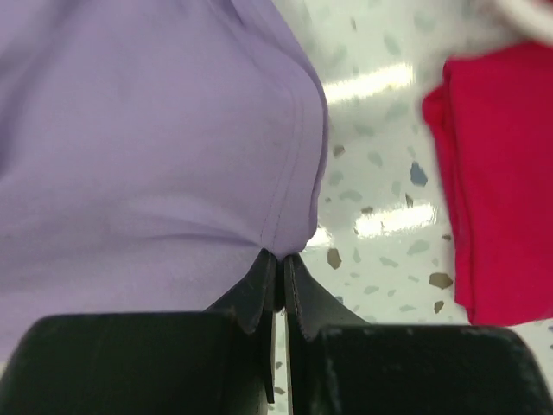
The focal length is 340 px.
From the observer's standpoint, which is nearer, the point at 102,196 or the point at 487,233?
the point at 487,233

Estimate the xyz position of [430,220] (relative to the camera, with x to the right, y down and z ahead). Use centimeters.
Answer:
(12.8, 0.6, 29.5)

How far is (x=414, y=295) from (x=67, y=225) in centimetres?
31.7

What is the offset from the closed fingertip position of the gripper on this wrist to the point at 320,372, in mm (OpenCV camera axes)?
(6, 0, -112)

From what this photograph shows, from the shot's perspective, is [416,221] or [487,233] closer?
[487,233]

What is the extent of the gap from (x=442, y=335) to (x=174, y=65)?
0.278m

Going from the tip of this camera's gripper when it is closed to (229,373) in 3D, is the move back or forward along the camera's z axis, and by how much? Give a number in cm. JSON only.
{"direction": "back", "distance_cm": 11.0}

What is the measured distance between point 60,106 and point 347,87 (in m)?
0.238

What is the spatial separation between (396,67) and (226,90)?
135 mm

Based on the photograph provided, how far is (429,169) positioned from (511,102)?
0.074 m

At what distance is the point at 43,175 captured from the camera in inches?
11.52

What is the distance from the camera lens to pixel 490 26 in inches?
9.99

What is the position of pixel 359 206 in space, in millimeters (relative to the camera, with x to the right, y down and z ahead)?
(66, -6, 300)

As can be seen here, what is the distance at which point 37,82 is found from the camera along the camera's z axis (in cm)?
27.5

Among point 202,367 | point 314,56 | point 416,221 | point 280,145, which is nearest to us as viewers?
point 202,367

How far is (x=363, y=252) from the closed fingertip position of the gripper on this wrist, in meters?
0.178

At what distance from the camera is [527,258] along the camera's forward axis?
0.269 metres

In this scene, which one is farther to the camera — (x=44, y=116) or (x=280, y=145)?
(x=44, y=116)

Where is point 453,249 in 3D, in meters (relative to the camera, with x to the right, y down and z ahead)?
(0.150, 0.032, 0.299)

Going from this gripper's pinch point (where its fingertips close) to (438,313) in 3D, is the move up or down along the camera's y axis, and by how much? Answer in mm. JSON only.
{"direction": "down", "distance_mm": 76}

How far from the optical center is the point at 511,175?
0.830ft

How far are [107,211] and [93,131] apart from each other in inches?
2.63

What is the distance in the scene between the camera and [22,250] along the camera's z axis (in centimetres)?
30.0

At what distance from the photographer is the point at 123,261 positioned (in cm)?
28.4

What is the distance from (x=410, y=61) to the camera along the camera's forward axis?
0.874 feet

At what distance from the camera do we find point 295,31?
0.887ft

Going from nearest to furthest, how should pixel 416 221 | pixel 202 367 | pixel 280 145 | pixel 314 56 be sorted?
pixel 202 367 → pixel 280 145 → pixel 314 56 → pixel 416 221
